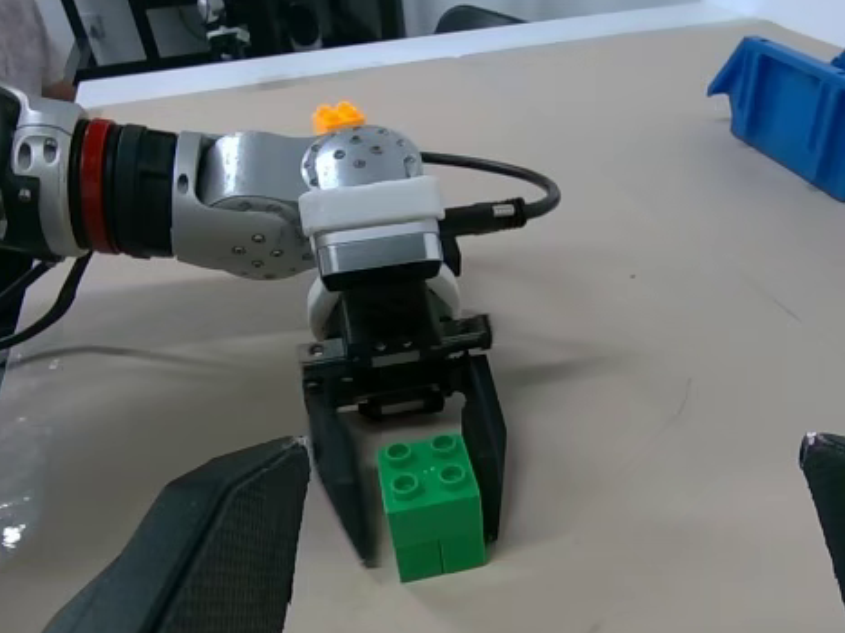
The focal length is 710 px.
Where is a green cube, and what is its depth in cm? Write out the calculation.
Location: (431, 498)
Opposite edges: (420, 442), (446, 571)
Apparent span = √((446 - 420)² + (571 - 442)²) = 132 px
True span ≈ 4.8 cm
Distance = focal length × true span / apparent span = 710 × 4.8 / 132 = 25.8 cm
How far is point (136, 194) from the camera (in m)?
0.296
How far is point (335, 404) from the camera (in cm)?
29.3
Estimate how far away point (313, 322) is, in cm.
30.1
